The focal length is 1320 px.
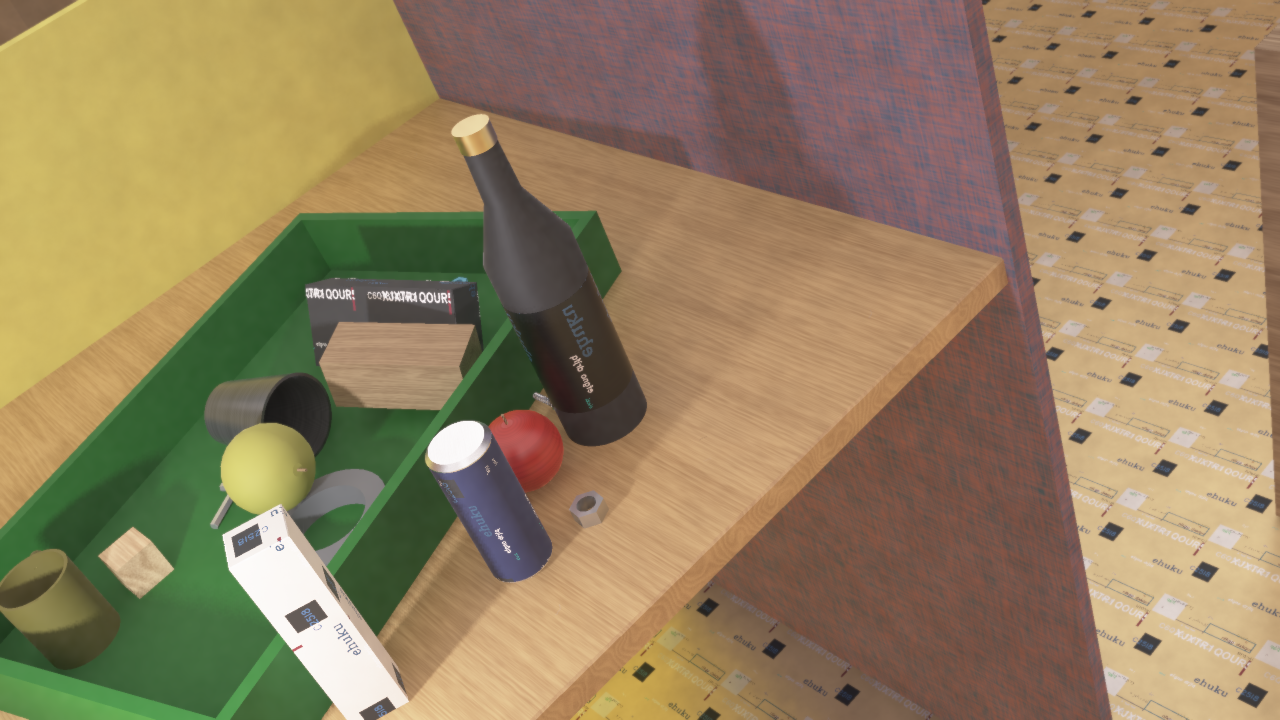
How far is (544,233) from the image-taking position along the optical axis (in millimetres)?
1012

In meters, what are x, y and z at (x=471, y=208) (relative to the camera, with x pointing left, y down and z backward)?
(0.194, -0.175, -1.518)

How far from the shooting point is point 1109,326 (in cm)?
237.7

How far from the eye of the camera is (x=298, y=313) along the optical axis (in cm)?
145.9

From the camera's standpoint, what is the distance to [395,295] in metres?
1.251

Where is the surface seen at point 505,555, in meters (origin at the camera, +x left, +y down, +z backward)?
(0.103, 0.150, -1.008)

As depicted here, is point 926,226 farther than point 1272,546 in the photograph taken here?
No

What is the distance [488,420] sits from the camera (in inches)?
45.10

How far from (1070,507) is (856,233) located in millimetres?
369

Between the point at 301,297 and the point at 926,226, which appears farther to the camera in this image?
the point at 301,297

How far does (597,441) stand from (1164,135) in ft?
6.738

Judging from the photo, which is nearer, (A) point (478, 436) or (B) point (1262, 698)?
(A) point (478, 436)

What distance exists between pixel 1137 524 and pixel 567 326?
131.4cm

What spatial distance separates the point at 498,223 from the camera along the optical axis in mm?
1005

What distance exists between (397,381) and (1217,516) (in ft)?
4.519

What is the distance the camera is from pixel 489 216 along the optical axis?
3.307ft

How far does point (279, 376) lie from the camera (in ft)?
3.972
